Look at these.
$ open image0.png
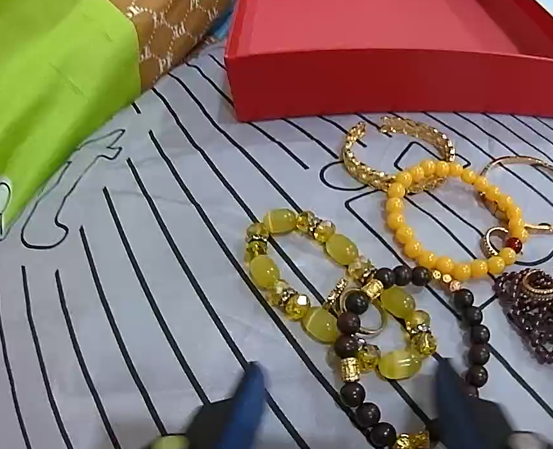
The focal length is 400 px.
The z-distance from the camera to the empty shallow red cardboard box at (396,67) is twenty centimetres.
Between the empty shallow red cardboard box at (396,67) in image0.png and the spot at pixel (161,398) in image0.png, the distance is twenty centimetres.
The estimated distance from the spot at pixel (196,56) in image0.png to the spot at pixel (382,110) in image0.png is eighteen centimetres.
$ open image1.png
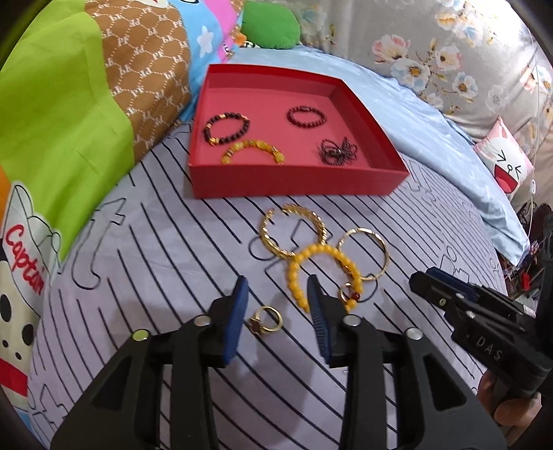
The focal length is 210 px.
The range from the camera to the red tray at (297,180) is twenty centimetres.
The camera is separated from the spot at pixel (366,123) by twenty-eight centimetres.
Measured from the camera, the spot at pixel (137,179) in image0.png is twenty centimetres away.
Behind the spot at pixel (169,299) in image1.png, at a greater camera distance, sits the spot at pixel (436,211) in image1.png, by fourteen centimetres.
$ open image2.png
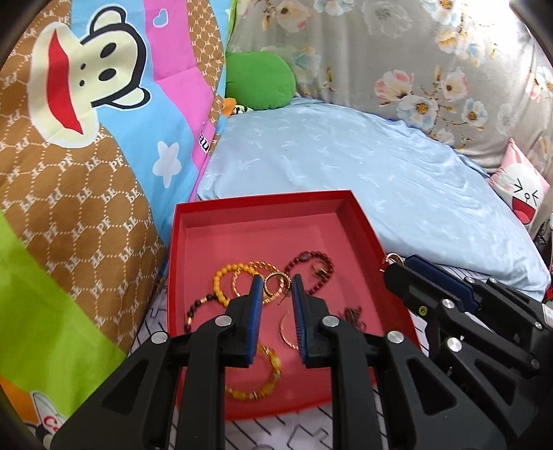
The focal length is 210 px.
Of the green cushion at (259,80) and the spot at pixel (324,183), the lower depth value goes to the spot at pixel (324,183).
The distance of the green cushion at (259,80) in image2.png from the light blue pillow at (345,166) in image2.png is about fifty-two centimetres.
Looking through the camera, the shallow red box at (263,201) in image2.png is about twenty-seven centimetres away.
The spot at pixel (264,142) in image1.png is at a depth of twenty-four centimetres.
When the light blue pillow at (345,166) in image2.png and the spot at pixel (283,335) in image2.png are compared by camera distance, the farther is the light blue pillow at (345,166) in image2.png.
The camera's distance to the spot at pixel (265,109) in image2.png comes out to seventy-three centimetres.
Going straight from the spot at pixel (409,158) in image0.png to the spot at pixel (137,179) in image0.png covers fourteen centimetres.
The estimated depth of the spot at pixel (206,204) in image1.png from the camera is nineteen centimetres.
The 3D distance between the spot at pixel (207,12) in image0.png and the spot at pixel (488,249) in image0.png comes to thirty-one centimetres.
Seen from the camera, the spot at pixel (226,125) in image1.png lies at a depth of twenty-five centimetres.
